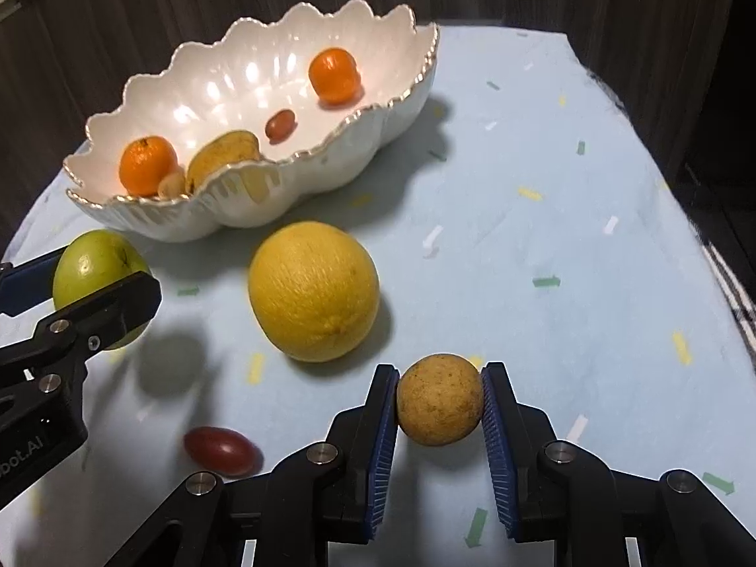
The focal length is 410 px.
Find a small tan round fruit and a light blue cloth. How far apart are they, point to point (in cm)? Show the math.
Small tan round fruit: pixel (439, 399), depth: about 10.3 cm
Light blue cloth: pixel (566, 236), depth: about 20.5 cm
Offset in the image plane: about 8.3 cm
Depth offset = 20.5 - 10.3 = 10.2 cm
Straight-line distance = sqrt(offset in the image plane^2 + depth offset^2) = sqrt(8.3^2 + 10.2^2) = 13.2 cm
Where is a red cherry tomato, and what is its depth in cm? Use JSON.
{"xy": [220, 450], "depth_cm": 13.1}
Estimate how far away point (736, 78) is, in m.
0.500
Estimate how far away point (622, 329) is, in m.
0.170
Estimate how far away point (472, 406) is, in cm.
10.4
